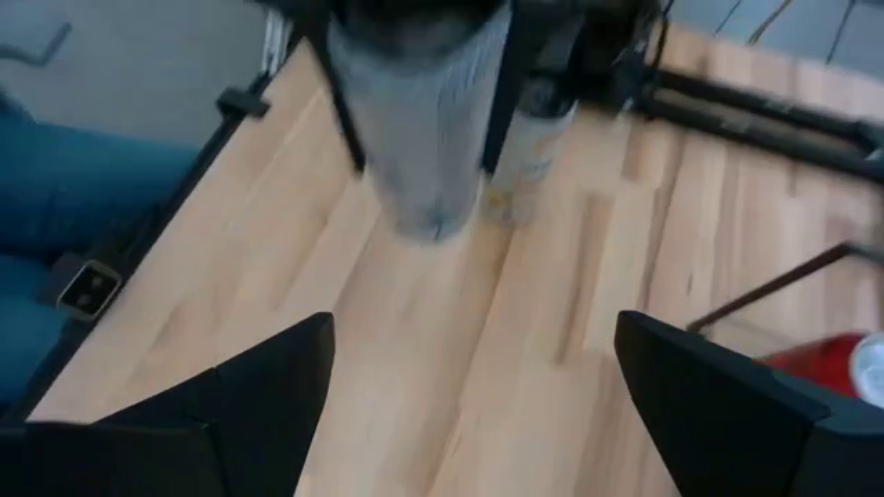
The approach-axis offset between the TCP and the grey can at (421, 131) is 65 millimetres.
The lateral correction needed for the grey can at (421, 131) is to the left.
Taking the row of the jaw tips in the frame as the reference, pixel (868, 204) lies above it.
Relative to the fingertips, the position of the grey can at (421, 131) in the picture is higher.
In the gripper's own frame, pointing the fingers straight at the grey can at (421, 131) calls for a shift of 16 millimetres to the left and 40 millimetres up.
